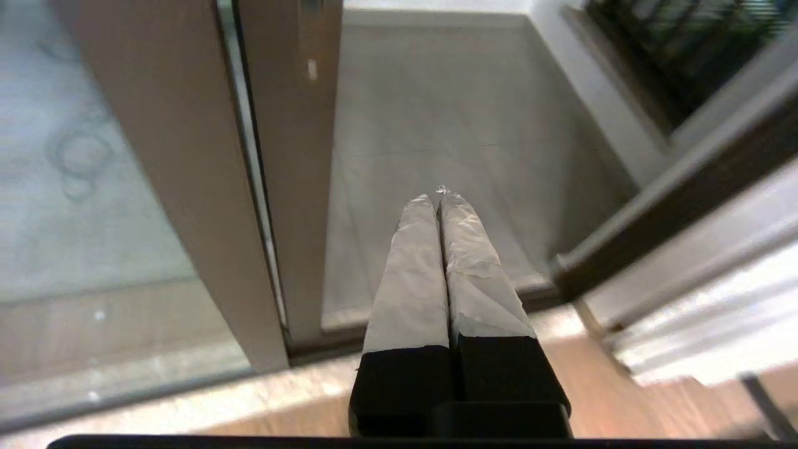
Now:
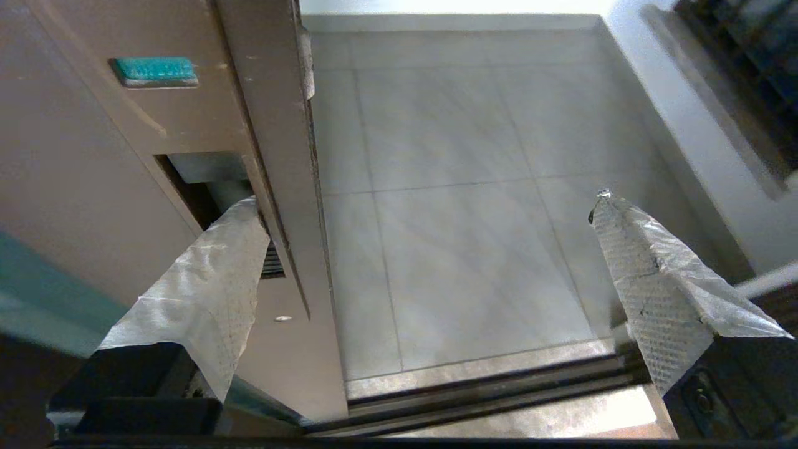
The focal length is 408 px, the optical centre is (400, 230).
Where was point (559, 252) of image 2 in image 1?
[501, 205]
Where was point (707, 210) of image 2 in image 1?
[618, 169]
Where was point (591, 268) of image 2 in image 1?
[528, 217]
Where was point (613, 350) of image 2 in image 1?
[548, 280]
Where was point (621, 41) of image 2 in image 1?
[544, 35]
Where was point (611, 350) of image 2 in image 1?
[547, 280]
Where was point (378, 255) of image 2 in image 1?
[345, 210]
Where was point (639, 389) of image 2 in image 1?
[570, 306]
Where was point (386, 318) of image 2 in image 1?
[357, 262]
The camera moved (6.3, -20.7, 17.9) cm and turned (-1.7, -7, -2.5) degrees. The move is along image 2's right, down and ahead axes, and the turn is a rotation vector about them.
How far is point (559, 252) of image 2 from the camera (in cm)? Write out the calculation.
Match in image 1: (501, 205)
Lens distortion: small
Corrected for the turn = (501, 205) rotated by (1.7, 7, 2.5) degrees = (557, 197)
Shift in y = 197 - 252 = -55 px
Pixels from centre = 197 - 230 = -33 px
Depth = (focal length × move down - pixels from centre × move ahead) / shift = (408 × (-20.7) - (-33) × 17.9) / (-55) = (-8445.6 - (-590.7)) / (-55) = -7854.9 / (-55) = 142.8 cm
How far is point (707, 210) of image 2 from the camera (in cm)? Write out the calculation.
Match in image 1: (618, 169)
Lens distortion: small
Corrected for the turn = (618, 169) rotated by (1.7, 7, 2.5) degrees = (691, 163)
Shift in y = 163 - 210 = -47 px
Pixels from centre = 163 - 230 = -67 px
Depth = (focal length × move down - pixels from centre × move ahead) / shift = (408 × (-20.7) - (-67) × 17.9) / (-47) = (-8445.6 - (-1199.3)) / (-47) = -7246.3 / (-47) = 154.2 cm
